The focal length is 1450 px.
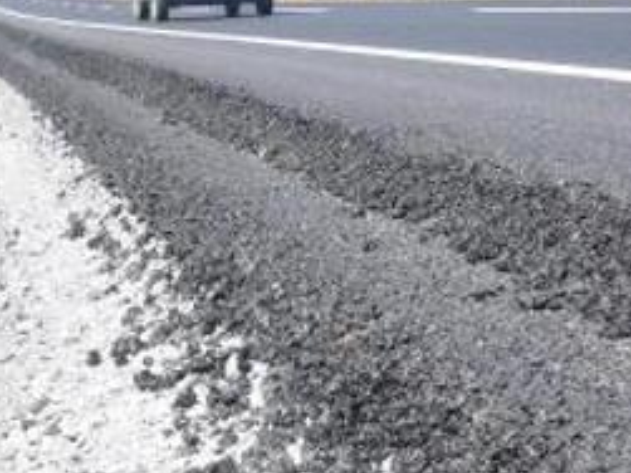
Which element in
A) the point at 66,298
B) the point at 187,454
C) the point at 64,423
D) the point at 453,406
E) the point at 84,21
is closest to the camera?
the point at 453,406

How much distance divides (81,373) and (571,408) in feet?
7.77

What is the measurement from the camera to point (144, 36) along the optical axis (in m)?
19.3

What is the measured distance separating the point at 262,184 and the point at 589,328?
2964 millimetres

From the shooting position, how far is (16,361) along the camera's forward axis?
5157mm

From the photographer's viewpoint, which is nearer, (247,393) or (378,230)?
(247,393)

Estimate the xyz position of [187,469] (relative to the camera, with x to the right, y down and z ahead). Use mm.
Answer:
(-300, 543, 3343)

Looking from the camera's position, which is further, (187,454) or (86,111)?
(86,111)

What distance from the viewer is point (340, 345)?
354cm

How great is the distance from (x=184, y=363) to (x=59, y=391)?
56cm

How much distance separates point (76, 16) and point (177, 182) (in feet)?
105

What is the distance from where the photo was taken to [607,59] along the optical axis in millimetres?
9236

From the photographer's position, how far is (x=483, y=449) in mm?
2634

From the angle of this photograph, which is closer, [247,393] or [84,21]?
[247,393]

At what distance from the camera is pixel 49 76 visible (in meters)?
16.2

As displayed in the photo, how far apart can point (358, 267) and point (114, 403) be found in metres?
0.81

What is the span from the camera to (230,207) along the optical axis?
5.59 meters

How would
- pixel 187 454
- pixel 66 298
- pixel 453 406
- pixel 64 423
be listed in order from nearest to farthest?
pixel 453 406 < pixel 187 454 < pixel 64 423 < pixel 66 298

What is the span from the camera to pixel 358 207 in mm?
5198

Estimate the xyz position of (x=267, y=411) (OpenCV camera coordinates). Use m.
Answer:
(-0.12, 0.42, 3.49)

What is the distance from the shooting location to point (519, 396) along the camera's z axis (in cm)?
281

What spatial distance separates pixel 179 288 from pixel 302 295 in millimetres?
1008

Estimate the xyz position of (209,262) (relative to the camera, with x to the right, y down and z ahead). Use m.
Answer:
(-0.36, 0.09, 4.93)
